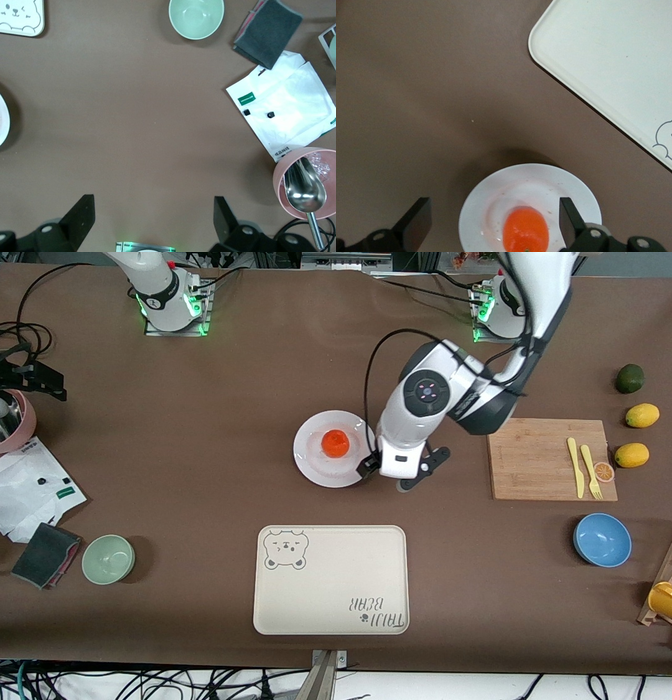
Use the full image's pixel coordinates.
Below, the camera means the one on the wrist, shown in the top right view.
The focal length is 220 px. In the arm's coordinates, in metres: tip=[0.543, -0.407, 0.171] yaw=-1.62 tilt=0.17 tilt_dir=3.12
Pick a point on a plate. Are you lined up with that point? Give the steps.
Plate: at (496, 196)
Where the gripper would land: (502, 129)
Offset right in the image ~ -0.011 m
Offset up in the image ~ -0.111 m
Image right, in the arm's axes = (cos(yaw), sin(yaw)) = (cos(-1.62), sin(-1.62)) = (-0.049, -0.999)
Image up, in the arm's axes = (-sin(yaw), cos(yaw)) = (0.999, -0.049)
Move = offset right * image right + offset up * image up = -0.011 * (-0.049, -0.999) + (-0.111) * (0.999, -0.049) = (-0.110, 0.016) m
New position = tip + move = (0.543, -0.407) + (-0.110, 0.016) = (0.433, -0.391) m
Length of the move = sqrt((-0.110)**2 + 0.016**2) = 0.111 m
Lined up (within 0.02 m)? 0.111 >= 0.02, so no
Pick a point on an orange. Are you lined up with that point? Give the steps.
Orange: at (525, 229)
Where the gripper would land: (502, 129)
Offset right in the image ~ 0.033 m
Offset up in the image ~ -0.151 m
Image right, in the arm's axes = (cos(yaw), sin(yaw)) = (cos(-1.62), sin(-1.62)) = (-0.049, -0.999)
Image up, in the arm's axes = (-sin(yaw), cos(yaw)) = (0.999, -0.049)
Move = offset right * image right + offset up * image up = 0.033 * (-0.049, -0.999) + (-0.151) * (0.999, -0.049) = (-0.152, -0.026) m
New position = tip + move = (0.543, -0.407) + (-0.152, -0.026) = (0.391, -0.433) m
Length of the move = sqrt((-0.152)**2 + (-0.026)**2) = 0.154 m
Lined up (within 0.02 m)? 0.154 >= 0.02, so no
